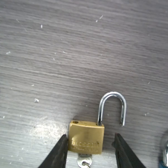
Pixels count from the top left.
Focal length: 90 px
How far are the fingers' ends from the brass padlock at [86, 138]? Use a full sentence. The distance from the fingertips to the brass padlock at [86, 138] is 0.2 inches.
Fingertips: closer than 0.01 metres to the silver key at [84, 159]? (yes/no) No.
